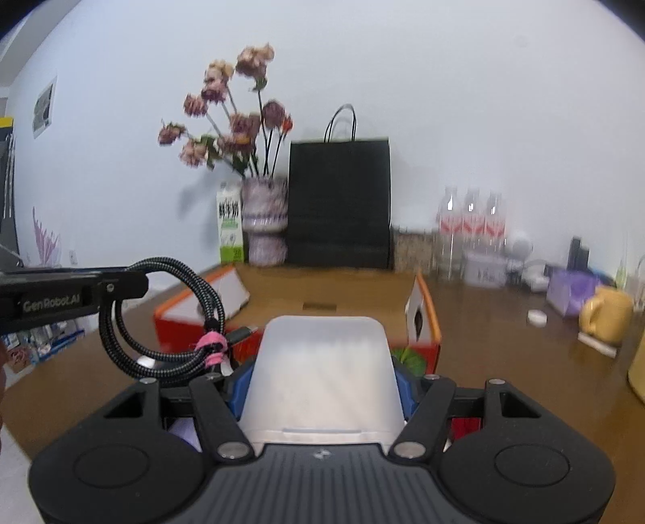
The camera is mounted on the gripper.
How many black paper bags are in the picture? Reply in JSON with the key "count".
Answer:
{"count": 1}
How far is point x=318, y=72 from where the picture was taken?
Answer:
approx. 27.4 inches
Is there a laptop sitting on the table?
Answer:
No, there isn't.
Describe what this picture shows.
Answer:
A black robotic gripper holds a whitish translucent plastic container in front of an open cardboard box on a brown table, with a vase of flowers, a black paper bag, clear bottles and a yellow mug behind it.
